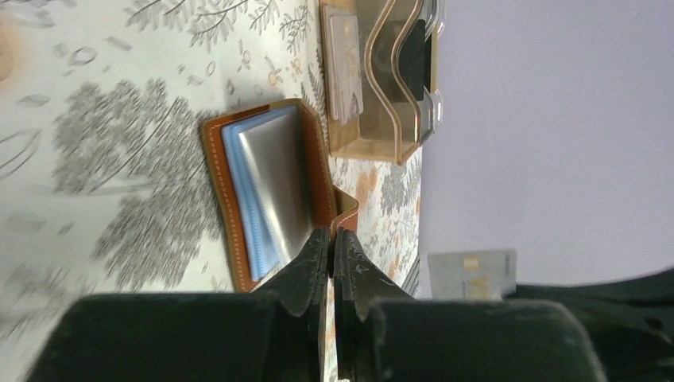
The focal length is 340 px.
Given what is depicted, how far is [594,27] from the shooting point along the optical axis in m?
0.57

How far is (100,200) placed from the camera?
0.12 m

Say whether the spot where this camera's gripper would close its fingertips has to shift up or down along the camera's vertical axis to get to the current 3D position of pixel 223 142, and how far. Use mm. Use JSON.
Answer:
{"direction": "up", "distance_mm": 45}

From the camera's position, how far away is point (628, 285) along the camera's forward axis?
224 millimetres

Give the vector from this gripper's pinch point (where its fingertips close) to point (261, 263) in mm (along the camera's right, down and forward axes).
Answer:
(-42, 21, 49)

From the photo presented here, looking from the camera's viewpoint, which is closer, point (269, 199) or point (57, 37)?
point (57, 37)

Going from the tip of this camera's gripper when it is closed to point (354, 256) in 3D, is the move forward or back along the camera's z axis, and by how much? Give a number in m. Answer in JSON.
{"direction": "back", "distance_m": 0.043}

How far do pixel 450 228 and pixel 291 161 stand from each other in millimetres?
613

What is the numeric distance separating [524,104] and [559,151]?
0.11 metres

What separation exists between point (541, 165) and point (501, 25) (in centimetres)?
27.3

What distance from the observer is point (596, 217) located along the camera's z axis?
0.64 m

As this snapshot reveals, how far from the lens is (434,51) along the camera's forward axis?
440 millimetres

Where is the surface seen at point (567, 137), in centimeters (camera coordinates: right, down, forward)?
(42.4, -10.6, 62.8)

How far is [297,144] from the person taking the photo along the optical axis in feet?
0.72

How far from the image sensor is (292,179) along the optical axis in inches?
8.53

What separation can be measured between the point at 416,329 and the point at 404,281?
661 millimetres

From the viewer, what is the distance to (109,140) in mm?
125

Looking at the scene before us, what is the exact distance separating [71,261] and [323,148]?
147 mm

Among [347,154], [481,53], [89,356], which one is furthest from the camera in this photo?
[481,53]

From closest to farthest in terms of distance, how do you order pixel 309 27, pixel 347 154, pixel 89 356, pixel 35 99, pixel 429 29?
pixel 89 356 → pixel 35 99 → pixel 309 27 → pixel 347 154 → pixel 429 29

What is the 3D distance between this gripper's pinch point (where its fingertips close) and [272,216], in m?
0.06

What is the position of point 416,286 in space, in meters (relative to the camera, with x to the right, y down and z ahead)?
(0.184, 0.217, 0.803)

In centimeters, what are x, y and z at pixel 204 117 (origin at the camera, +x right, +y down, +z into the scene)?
(-6.5, -3.8, 16.6)

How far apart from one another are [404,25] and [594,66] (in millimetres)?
482

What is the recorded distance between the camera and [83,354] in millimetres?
29

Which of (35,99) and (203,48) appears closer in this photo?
(35,99)

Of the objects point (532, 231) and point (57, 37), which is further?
point (532, 231)
